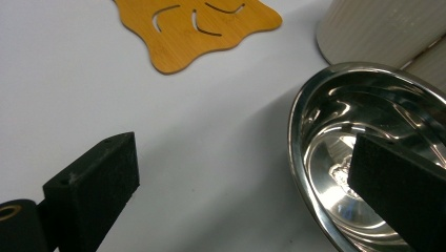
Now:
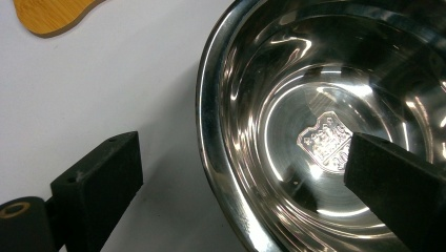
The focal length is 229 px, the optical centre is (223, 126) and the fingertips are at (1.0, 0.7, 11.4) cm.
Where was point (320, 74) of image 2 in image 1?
[351, 128]
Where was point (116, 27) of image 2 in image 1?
[211, 74]
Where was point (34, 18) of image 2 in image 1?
[160, 61]
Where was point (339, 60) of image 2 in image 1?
[365, 122]
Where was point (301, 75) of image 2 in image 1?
[338, 127]
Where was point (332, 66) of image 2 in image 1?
[360, 125]
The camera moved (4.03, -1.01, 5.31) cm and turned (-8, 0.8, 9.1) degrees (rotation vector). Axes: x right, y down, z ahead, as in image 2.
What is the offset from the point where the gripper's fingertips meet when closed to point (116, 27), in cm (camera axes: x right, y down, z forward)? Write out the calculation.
Match in image 1: (211, 74)
Lens distortion: small
Corrected for the turn = (211, 74) rotated by (8, -0.8, -9.1) degrees = (196, 42)
Parallax in x = 196 - 116 = 80 px
Pixels from centre = 196 - 223 = -27 px
Depth = (focal length * move right - pixels from centre * move ahead) / parallax = (229 * 4.03 - (-27) * 5.31) / 80 = (922.87 - (-143.37)) / 80 = 1066.24 / 80 = 13.3 cm
Right of the camera = (x - centre x) * depth / focal length = (116 - 223) * 13.3 / 229 = -6.2 cm
Down from the camera = (y - centre y) * depth / focal length = (27 - 126) * 13.3 / 229 = -5.7 cm
Offset = (right, down, depth) - fingertips = (-6.2, -5.7, 13.3) - (1.0, 0.7, 11.4) = (-7.2, -6.4, 1.9) cm
Between the fingers? no
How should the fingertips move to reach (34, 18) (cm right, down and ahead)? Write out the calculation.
Match in image 1: (160, 61)
Lens distortion: small
Corrected for the turn = (160, 61) rotated by (8, -0.8, -9.1) degrees = (141, 36)
Parallax in x = 141 - 34 = 107 px
Pixels from centre = 141 - 223 = -82 px
Depth = (focal length * move right - pixels from centre * move ahead) / parallax = (229 * 4.03 - (-82) * 5.31) / 107 = (922.87 - (-435.42)) / 107 = 1358.29 / 107 = 12.7 cm
Right of the camera = (x - centre x) * depth / focal length = (34 - 223) * 12.7 / 229 = -10.5 cm
Down from the camera = (y - centre y) * depth / focal length = (18 - 126) * 12.7 / 229 = -6.0 cm
Offset = (right, down, depth) - fingertips = (-10.5, -6.0, 12.7) - (1.0, 0.7, 11.4) = (-11.5, -6.7, 1.3) cm
Between the fingers? no
